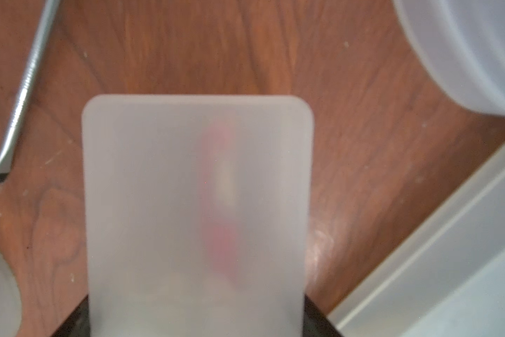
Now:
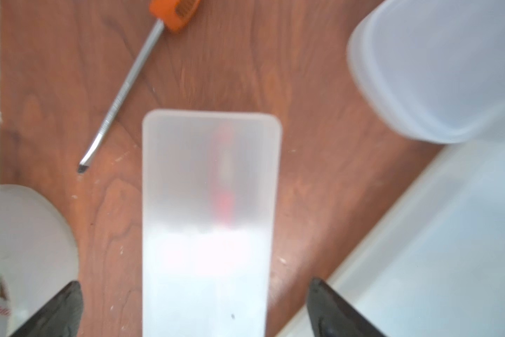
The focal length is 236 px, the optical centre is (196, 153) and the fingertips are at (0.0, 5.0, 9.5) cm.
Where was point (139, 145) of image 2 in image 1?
[76, 142]
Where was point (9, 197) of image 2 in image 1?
out of view
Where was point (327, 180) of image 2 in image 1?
[347, 178]
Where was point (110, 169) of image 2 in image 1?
[39, 175]
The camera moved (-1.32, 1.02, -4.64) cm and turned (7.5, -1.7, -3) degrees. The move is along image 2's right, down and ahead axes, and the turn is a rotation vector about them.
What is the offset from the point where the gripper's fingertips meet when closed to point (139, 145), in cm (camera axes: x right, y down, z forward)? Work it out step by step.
Same point in image 1: (76, 142)
Lens distortion: small
With the camera's turn undone = (76, 142) rotated by (-7.5, 1.7, 3) degrees = (85, 167)
Parallax in x = 85 - 139 = -54 px
Pixels from centre = 85 - 196 = -111 px
Depth = (focal length * move right - pixels from centre * move ahead) / parallax = (236 * (-1.32) - (-111) * (-4.64)) / (-54) = (-311.52 - 515.04) / (-54) = -826.56 / (-54) = 15.3 cm
Right of the camera = (x - centre x) * depth / focal length = (139 - 196) * 15.3 / 236 = -3.7 cm
Down from the camera = (y - centre y) * depth / focal length = (145 - 153) * 15.3 / 236 = -0.5 cm
From the fingertips = (right, down, depth) - fingertips = (-3.7, -0.5, 15.3) - (0.0, 5.0, 9.5) = (-3.7, -5.5, 5.8) cm
Is that point where the fingertips would close? no
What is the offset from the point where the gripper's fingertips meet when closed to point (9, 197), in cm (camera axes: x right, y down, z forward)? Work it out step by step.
Same point in image 1: out of view, so can't triangulate
Depth by eye ~ 14.9 cm
Right of the camera ~ -11.8 cm
Down from the camera ~ 2.6 cm
From the fingertips = (right, down, depth) - fingertips = (-11.8, 2.6, 14.9) - (0.0, 5.0, 9.5) = (-11.8, -2.4, 5.4) cm
Is that point where the fingertips would close? no
